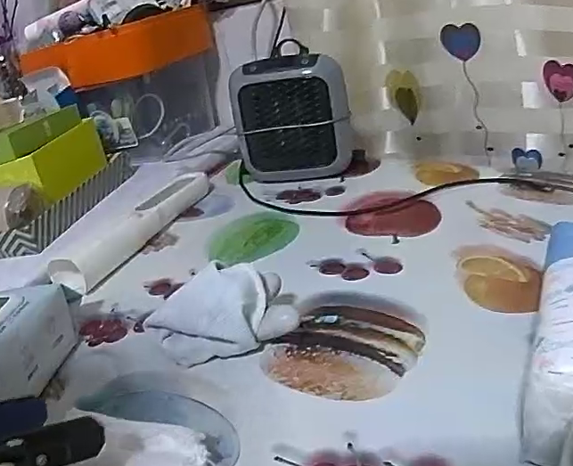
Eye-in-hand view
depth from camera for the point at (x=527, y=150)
60.9 centimeters.
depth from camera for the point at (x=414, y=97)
66.1 centimeters.
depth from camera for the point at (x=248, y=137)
57.6 centimeters.
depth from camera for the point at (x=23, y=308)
34.2 centimeters.
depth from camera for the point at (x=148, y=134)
79.9 centimeters.
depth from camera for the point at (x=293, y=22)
65.8 centimeters.
